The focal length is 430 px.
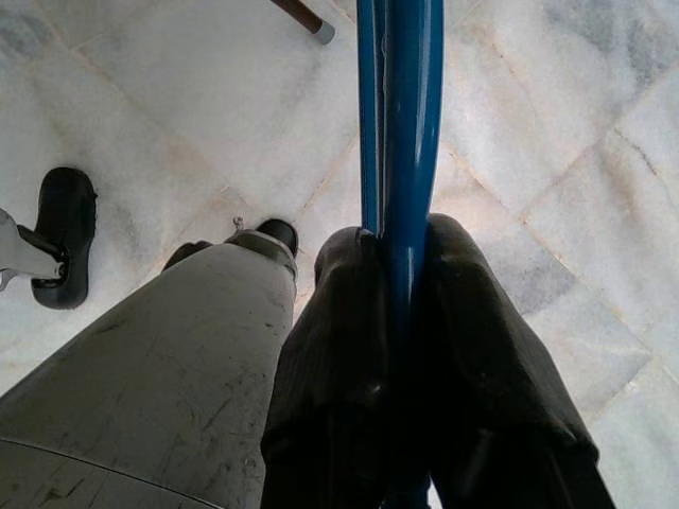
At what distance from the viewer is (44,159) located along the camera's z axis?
0.59m

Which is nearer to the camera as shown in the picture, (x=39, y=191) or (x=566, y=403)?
(x=566, y=403)

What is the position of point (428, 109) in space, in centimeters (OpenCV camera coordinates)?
(1.4, -2.2, 6.7)

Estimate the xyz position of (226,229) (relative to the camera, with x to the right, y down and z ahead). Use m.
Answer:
(-0.161, -0.029, 0.614)

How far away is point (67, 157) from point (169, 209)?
5.98 inches

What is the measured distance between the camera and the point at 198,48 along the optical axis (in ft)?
1.93

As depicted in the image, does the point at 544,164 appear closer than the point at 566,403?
No

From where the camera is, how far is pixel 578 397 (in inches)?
27.18

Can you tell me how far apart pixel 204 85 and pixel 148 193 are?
16.9 centimetres

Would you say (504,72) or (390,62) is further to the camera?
(504,72)

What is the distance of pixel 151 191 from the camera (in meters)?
0.60

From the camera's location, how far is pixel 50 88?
22.81 inches

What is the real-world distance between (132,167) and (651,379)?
2.838ft

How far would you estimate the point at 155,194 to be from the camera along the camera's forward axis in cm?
60.3

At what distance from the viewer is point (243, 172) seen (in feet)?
2.00

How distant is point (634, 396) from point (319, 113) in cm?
67.1

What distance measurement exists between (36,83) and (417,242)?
2.278 feet

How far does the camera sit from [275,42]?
23.44 inches

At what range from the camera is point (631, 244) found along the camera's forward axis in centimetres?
67.5

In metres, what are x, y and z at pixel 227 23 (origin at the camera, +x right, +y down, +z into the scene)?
(-0.154, -0.310, 0.589)

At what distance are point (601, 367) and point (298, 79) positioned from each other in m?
0.65
